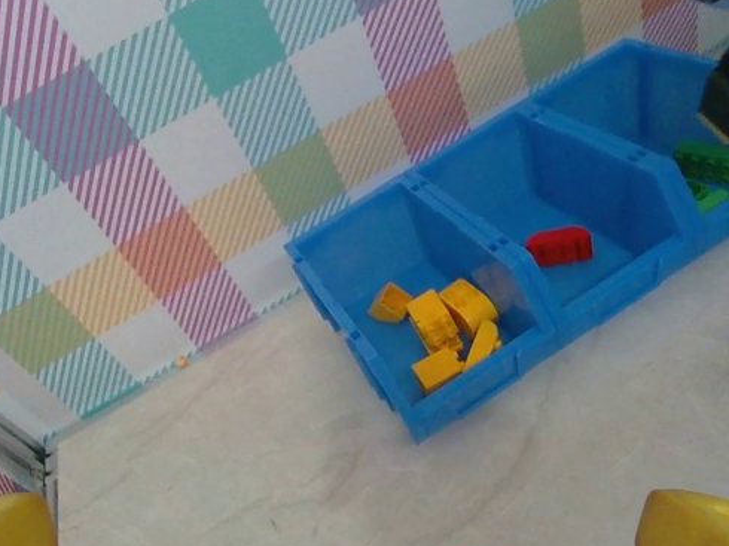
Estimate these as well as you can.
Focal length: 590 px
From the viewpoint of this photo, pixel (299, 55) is 0.617 meters away.
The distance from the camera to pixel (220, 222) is 0.673 meters.
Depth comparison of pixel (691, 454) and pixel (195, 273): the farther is pixel (195, 273).
